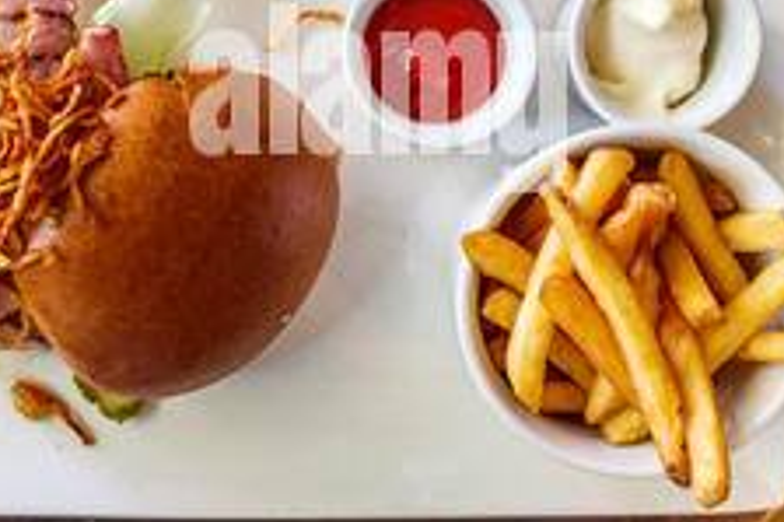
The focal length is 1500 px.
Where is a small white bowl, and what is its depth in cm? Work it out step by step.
Pixel: (733, 383)
Opposite edges: (547, 450), (736, 148)
Span in pixels = √((736 − 547)² + (450 − 148)²) = 356 px
Physical span ≈ 11.2 cm
Distance from the camera = focal length × physical span / span in pixels = 1500 × 11.2 / 356 = 47.2 cm
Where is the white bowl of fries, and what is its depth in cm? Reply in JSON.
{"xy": [649, 303], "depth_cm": 45.4}
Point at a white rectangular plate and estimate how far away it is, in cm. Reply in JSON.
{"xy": [348, 338], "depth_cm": 53.6}
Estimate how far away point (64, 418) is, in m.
0.532
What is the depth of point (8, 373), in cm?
53.3
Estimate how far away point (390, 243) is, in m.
0.534
